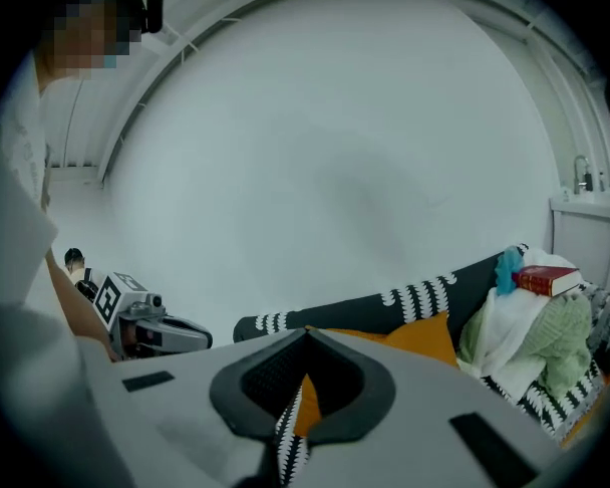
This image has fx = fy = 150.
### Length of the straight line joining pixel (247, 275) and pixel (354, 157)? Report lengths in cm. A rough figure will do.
69 centimetres

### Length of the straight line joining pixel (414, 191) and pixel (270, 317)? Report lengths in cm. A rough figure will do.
82 centimetres

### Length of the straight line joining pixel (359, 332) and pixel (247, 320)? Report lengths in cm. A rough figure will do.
58 centimetres

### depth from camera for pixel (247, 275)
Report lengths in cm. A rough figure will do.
71 centimetres

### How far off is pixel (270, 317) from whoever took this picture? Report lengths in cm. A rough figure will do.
69 centimetres

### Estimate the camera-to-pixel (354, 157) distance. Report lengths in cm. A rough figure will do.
50 centimetres

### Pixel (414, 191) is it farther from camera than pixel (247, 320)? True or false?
false

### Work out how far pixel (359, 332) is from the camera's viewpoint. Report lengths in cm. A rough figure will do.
48 centimetres

